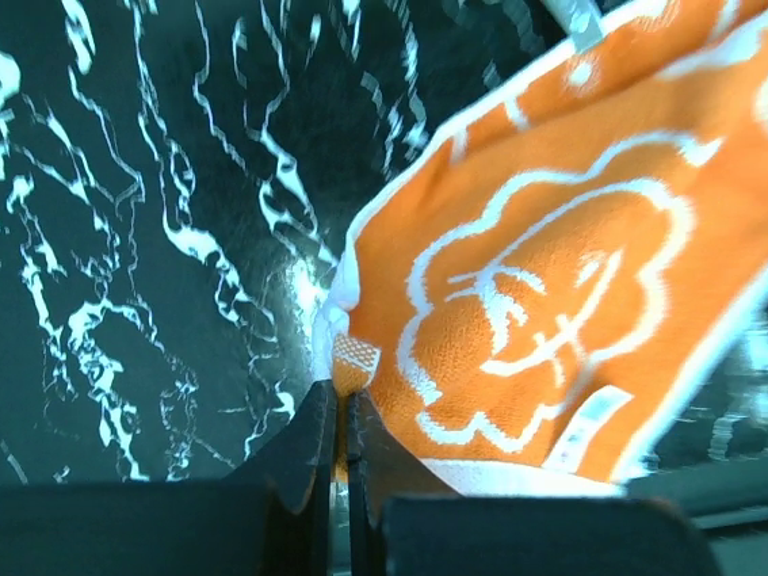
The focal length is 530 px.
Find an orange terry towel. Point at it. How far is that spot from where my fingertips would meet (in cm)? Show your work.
Where the fingertips would meet: pixel (344, 399), depth ≈ 14.9 cm
Orange terry towel: pixel (543, 288), depth ≈ 22.1 cm
Ahead = object depth − fingertip depth = 22.1 − 14.9 = 7.2 cm
Right of the fingertips ≈ 8.2 cm
Down from the fingertips ≈ -3.7 cm
Distance = √(ahead² + right² + down²) = √(7.2² + 8.2² + (-3.7)²) = 11.5 cm
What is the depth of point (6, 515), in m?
0.033
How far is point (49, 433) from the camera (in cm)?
31.5
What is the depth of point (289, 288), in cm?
27.9
